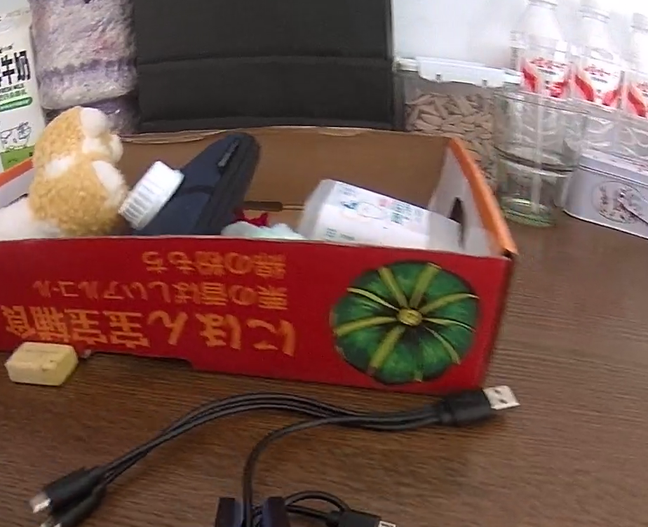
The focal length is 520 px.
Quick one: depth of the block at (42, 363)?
It's roughly 22.3 centimetres from the lens.
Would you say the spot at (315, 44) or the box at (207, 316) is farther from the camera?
The spot at (315, 44) is the more distant one.
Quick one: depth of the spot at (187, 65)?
49.2 centimetres.
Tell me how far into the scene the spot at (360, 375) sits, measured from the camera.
Depth: 22.3 centimetres.
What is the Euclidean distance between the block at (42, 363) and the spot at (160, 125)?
Just about 35.8 centimetres.
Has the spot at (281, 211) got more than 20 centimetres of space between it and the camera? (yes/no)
Yes
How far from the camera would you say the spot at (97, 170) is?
Around 27.6 centimetres.
